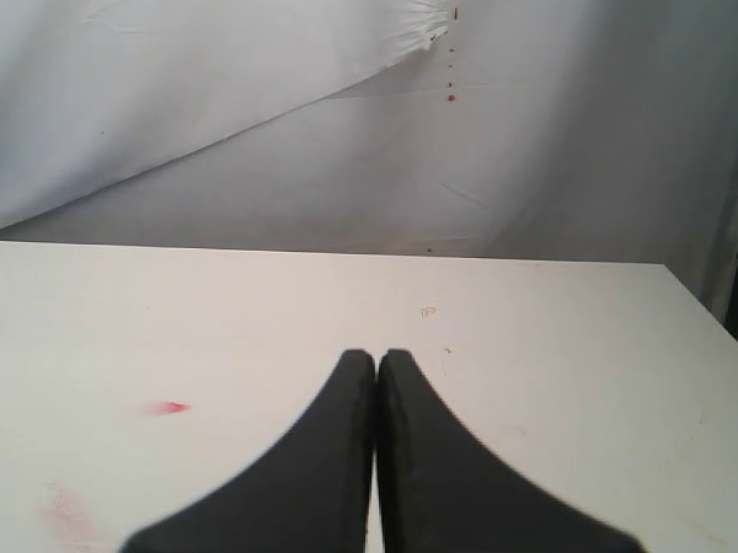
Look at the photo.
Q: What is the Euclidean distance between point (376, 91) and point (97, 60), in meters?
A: about 0.422 m
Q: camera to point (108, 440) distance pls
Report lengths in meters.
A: about 0.427 m
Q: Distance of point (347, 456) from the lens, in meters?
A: about 0.077 m
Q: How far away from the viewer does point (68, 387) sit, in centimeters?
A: about 47.9 cm
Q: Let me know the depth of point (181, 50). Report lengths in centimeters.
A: about 90.1 cm
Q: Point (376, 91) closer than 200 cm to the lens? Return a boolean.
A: true
